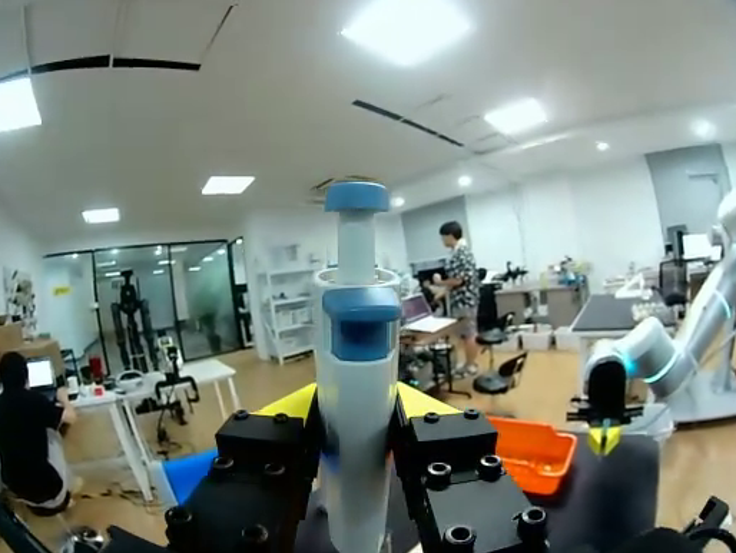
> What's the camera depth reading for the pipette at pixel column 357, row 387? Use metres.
The camera sees the pipette at pixel column 357, row 387 at a depth of 0.08 m.
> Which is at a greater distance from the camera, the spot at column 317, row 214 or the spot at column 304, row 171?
Between the spot at column 317, row 214 and the spot at column 304, row 171, the greater distance from the camera belongs to the spot at column 317, row 214.
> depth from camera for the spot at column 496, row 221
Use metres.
The camera sees the spot at column 496, row 221 at a depth of 5.24 m.
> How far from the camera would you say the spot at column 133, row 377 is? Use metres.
The spot at column 133, row 377 appears at a camera distance of 1.35 m.
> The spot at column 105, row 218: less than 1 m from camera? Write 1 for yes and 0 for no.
0
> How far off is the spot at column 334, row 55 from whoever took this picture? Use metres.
Measured from the camera, the spot at column 334, row 55 is 1.57 m away.
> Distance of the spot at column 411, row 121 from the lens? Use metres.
The estimated depth of the spot at column 411, row 121 from the camera is 2.66 m.
